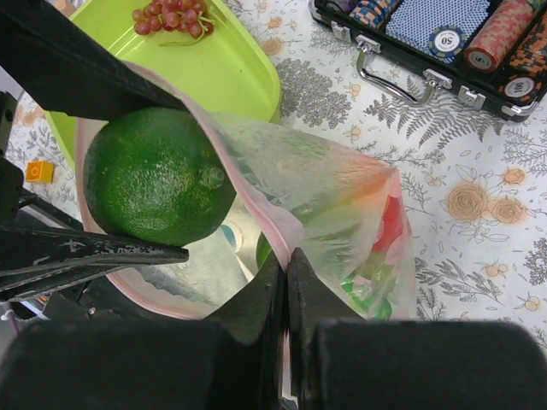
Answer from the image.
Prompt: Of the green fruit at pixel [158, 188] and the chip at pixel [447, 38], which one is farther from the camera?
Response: chip

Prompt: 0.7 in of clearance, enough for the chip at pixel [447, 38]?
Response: Nope.

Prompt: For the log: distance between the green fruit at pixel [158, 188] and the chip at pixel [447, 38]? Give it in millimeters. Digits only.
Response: 412

